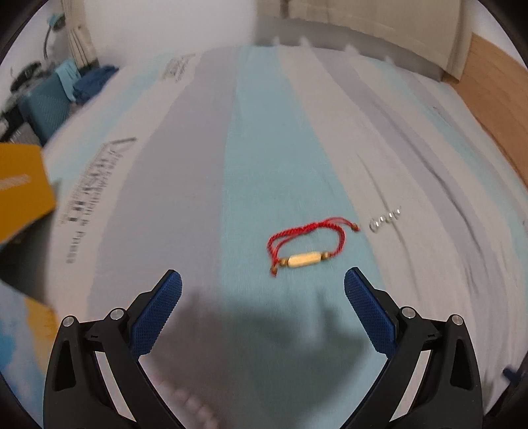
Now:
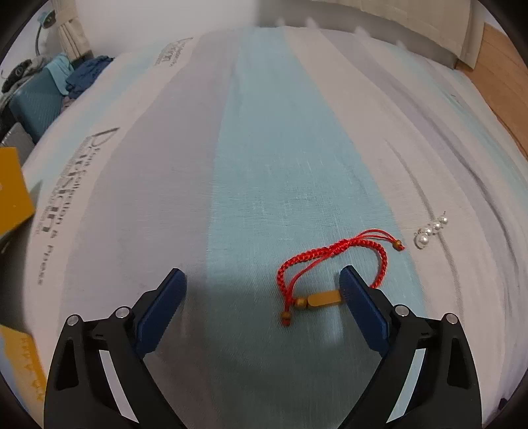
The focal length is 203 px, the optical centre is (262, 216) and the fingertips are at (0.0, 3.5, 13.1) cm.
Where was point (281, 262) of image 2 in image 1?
[270, 236]
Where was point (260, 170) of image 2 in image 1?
[256, 176]
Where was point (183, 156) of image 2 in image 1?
[197, 165]
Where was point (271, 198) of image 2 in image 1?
[264, 195]
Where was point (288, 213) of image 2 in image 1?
[276, 205]
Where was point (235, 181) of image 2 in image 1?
[238, 184]
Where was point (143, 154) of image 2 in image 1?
[164, 163]
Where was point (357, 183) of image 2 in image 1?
[326, 184]
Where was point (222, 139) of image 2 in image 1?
[227, 153]
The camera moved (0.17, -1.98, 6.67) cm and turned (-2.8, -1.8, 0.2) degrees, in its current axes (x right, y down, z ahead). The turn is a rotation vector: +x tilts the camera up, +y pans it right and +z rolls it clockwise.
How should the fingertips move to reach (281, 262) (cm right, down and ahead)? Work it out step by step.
Match in image 1: (270, 236)
Lens distortion: small
With the camera's turn undone = (270, 236) rotated by (2.8, 1.8, -0.2) degrees = (276, 226)
Parallax in y = 226 - 262 = -36 px
Pixels from centre = 226 - 216 = 10 px
Depth = (focal length × move down - pixels from centre × move ahead) / parallax = (203 × (-1.98) - 10 × 6.67) / (-36) = (-401.94 - 66.7) / (-36) = -468.64 / (-36) = 13.0 cm
Right of the camera = (x - centre x) × depth / focal length = (281 - 262) × 13.0 / 203 = 1.2 cm
Down from the camera = (y - centre y) × depth / focal length = (262 - 216) × 13.0 / 203 = 2.9 cm
Offset = (right, down, depth) - fingertips = (1.2, 2.9, 13.0) - (0.0, 3.5, 13.1) = (1.2, -0.6, -0.1) cm
Would the fingertips close on that exact spot? yes
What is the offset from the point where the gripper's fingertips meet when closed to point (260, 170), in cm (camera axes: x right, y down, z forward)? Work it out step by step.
Match in image 1: (256, 176)
Lens distortion: small
With the camera's turn undone = (256, 176) rotated by (2.8, 1.8, -0.2) degrees = (262, 166)
Parallax in y = 166 - 170 = -4 px, too small to triangulate
Depth by eye ≈ 17.0 cm
Right of the camera = (x - centre x) × depth / focal length = (260 - 262) × 17.0 / 203 = -0.2 cm
Down from the camera = (y - centre y) × depth / focal length = (170 - 216) × 17.0 / 203 = -3.9 cm
Offset = (right, down, depth) - fingertips = (-0.2, -3.9, 17.0) - (0.0, 3.5, 13.1) = (-0.2, -7.4, 3.9) cm
Would the fingertips close on that exact spot? no
